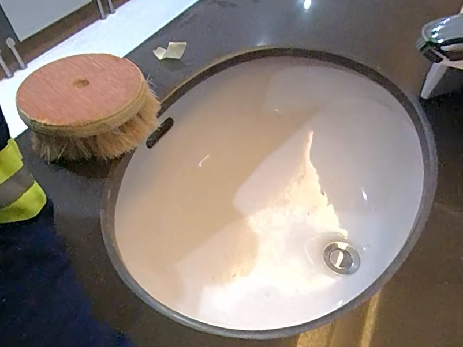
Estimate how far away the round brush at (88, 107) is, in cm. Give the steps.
Edges: (15, 104), (160, 104)
True size across the view ≈ 16.7 cm
Size in the image = 160 − 15 = 145 px
Focal length ≈ 340 px
Distance = focal length × true size / size in the image = 340 × 16.7 / 145 = 39.2 cm
